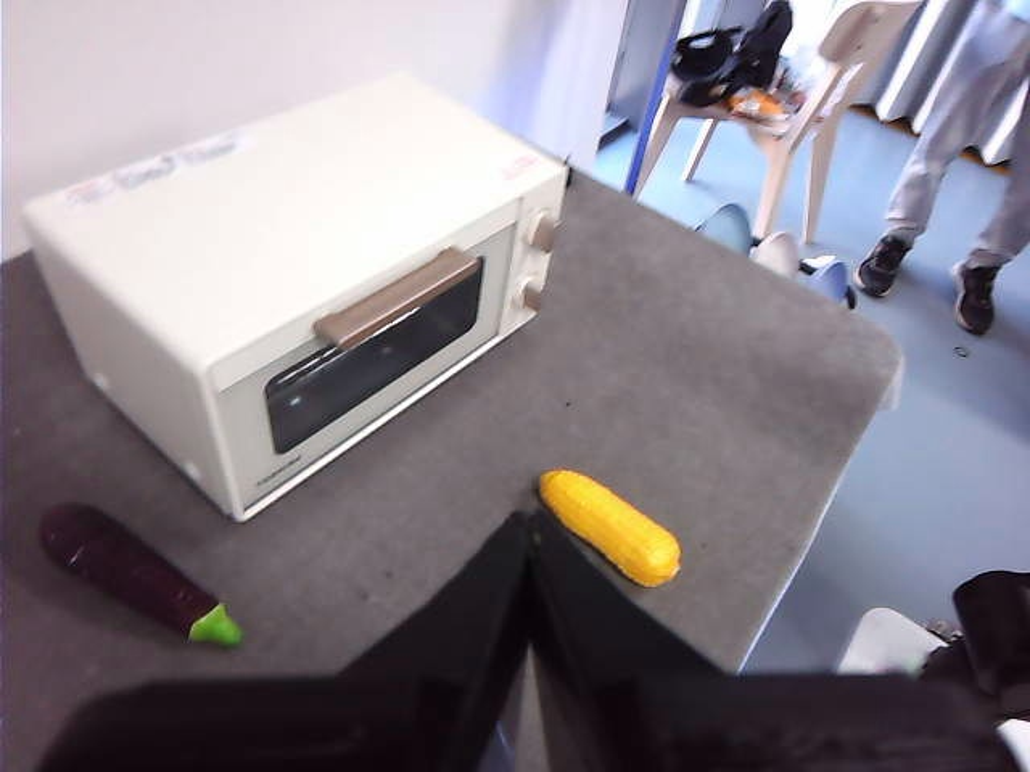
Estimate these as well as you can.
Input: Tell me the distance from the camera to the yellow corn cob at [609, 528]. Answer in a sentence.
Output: The camera is 58.4 cm from the yellow corn cob at [609, 528].
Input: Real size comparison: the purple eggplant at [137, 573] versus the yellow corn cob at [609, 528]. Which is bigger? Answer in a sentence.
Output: The purple eggplant comes out bigger.
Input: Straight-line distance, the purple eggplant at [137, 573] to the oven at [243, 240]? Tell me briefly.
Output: Somewhere around 24.2 cm.
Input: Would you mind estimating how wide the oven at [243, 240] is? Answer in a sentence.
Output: That'd be about 26.7 cm.
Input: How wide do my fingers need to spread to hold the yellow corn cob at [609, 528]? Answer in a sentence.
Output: My estimate is 4.7 cm.
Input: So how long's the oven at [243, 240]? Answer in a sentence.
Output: It's about 39.2 cm long.
